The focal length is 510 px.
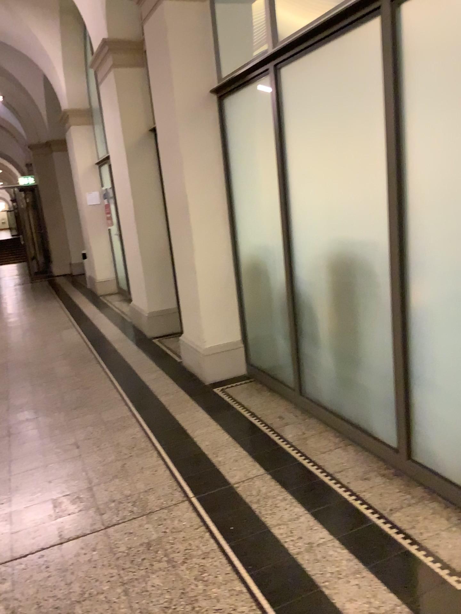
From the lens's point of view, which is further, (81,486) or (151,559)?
(81,486)

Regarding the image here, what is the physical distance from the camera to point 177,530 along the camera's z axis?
2264 mm

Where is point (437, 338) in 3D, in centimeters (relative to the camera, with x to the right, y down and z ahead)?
(89, 16, 218)

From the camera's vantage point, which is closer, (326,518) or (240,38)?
(326,518)

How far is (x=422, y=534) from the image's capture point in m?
2.06

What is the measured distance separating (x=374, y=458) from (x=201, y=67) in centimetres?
288

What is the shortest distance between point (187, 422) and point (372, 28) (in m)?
2.46

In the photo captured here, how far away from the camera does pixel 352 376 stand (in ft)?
9.26

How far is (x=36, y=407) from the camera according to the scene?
3852mm

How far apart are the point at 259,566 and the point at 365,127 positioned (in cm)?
195

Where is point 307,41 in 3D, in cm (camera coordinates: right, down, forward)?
(40, -135, 266)

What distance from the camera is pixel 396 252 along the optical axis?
2.28 m

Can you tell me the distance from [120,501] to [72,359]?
267cm

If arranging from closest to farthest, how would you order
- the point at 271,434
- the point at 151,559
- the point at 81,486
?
the point at 151,559
the point at 81,486
the point at 271,434

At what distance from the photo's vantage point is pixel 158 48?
3.70 m

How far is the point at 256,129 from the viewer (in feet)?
11.1

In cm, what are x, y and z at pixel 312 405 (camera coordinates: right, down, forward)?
(54, 69, 334)

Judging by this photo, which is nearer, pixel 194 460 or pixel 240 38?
pixel 194 460

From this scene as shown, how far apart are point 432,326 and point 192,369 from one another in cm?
231

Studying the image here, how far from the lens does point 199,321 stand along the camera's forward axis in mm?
4020

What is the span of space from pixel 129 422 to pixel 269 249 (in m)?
1.51

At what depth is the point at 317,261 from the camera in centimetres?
298

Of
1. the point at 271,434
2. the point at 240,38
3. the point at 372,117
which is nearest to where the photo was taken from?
the point at 372,117
